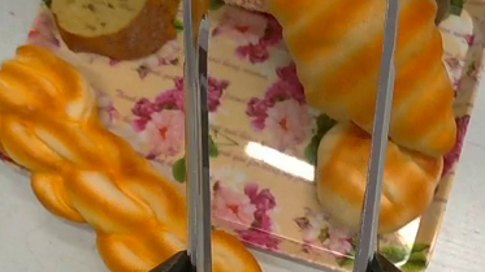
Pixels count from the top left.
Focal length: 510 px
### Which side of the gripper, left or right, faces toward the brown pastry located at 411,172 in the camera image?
right

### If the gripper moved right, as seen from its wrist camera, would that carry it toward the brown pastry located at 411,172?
yes

